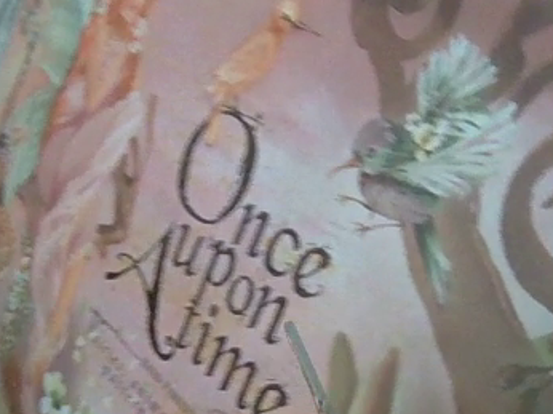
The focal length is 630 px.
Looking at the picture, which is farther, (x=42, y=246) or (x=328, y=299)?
(x=42, y=246)

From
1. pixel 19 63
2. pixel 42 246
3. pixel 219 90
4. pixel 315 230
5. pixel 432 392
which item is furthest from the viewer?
pixel 19 63

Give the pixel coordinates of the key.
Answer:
(318, 390)

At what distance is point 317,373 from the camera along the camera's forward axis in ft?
0.38

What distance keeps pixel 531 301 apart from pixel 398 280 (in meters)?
0.02

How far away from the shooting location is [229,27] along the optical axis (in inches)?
5.98

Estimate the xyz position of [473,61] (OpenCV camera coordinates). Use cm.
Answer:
(3.3, -2.5, 10.4)

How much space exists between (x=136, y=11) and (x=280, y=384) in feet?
0.38

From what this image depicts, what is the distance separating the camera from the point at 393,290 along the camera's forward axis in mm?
107

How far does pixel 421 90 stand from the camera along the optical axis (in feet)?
0.36

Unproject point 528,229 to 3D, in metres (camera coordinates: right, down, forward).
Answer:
(0.038, 0.003, 0.091)

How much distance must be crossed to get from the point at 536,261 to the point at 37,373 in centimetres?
15.0

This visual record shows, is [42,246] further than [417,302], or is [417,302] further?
[42,246]

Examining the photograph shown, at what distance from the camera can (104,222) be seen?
0.575ft

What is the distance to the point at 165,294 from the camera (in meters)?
0.15

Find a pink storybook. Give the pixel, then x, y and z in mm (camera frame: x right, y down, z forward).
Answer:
[478, 106], at (34, -17, 101)

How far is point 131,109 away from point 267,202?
6.1 centimetres

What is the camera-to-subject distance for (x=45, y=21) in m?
0.22

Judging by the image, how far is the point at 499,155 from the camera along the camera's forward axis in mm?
97
